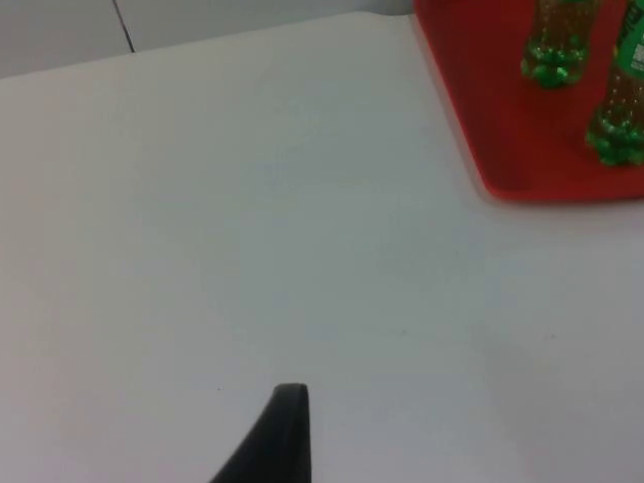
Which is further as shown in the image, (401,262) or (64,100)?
(64,100)

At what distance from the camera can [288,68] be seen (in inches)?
26.60

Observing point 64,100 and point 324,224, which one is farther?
point 64,100

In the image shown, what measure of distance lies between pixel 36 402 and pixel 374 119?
38.1cm

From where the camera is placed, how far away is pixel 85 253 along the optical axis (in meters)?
0.523

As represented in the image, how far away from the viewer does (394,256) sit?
497 millimetres

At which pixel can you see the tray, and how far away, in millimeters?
(475, 110), 603 millimeters

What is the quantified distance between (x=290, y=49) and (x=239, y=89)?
3.34 inches

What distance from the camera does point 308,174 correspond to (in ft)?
1.859

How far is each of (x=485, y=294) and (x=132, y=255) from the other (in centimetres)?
28.4

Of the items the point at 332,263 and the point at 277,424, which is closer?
the point at 277,424

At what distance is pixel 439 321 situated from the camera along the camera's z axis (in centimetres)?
45.6

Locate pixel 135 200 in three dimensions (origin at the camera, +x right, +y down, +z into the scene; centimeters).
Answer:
(-16.6, -3.6, 56.0)

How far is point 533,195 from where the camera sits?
0.516m

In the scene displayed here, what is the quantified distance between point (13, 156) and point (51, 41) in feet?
0.505

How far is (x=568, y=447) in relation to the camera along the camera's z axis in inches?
15.32

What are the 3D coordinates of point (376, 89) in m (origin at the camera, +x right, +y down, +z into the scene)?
(0.055, -0.155, 0.642)

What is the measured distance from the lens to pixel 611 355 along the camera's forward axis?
428mm
